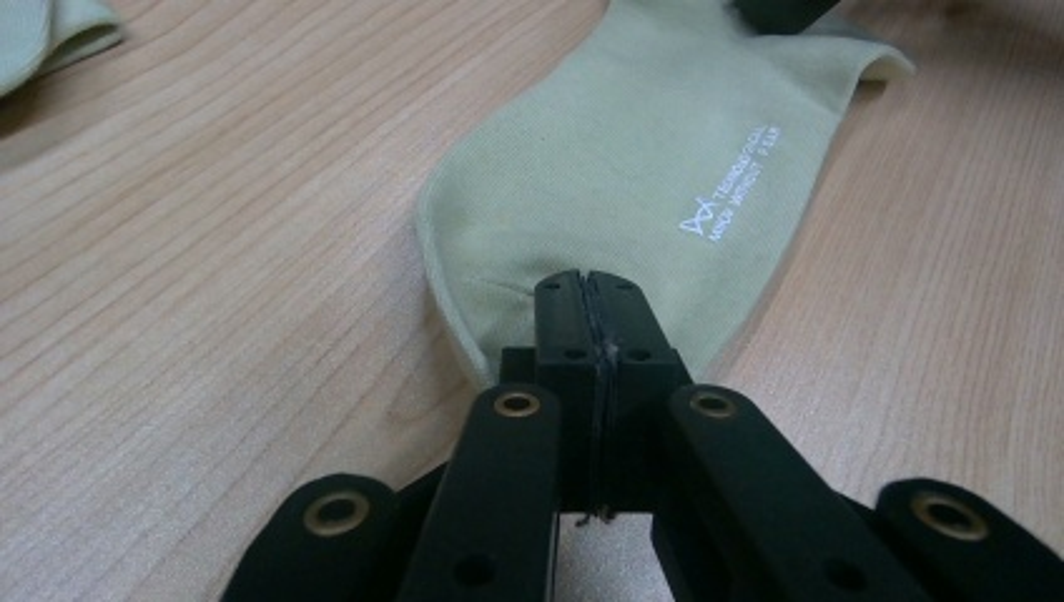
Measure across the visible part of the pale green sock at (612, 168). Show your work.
Actual span ≈ 7.4 cm
Opposite edges: (513, 103), (771, 272)
Span in pixels = √((771 − 513)² + (272 − 103)²) = 308 px
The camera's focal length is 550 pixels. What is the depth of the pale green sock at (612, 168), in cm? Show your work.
Distance = focal length × actual span ÷ span in pixels = 550 × 7.4 ÷ 308 = 13.2 cm
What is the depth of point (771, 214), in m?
0.13
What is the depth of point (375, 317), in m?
0.11
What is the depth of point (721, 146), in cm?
14.0
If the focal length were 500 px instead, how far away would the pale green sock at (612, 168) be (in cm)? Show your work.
Distance = focal length × actual span ÷ span in pixels = 500 × 7.4 ÷ 308 = 12.0 cm
